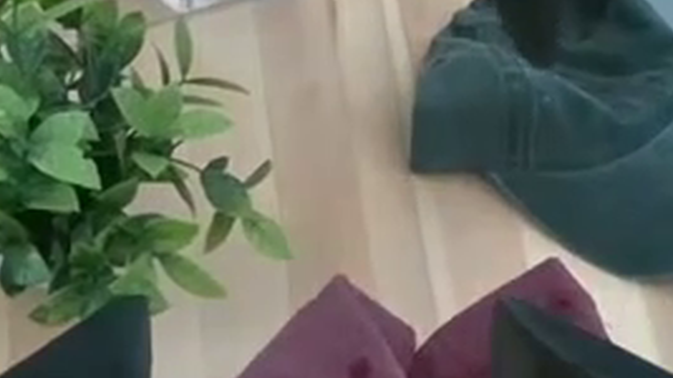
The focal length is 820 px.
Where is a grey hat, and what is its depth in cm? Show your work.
Position in the image: (611, 137)
Opposite edges: (548, 231), (659, 16)
Size in the image = √((659 - 548)² + (231 - 16)²) = 242 px
True size ≈ 13.7 cm
Distance from the camera = focal length · true size / size in the image = 820 · 13.7 / 242 = 46.4 cm
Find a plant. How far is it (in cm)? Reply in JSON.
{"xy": [16, 119], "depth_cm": 27.0}
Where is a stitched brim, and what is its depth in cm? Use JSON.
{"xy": [649, 212], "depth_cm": 45.9}
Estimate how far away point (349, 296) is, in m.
0.26
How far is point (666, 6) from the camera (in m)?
1.80
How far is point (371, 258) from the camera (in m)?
0.45
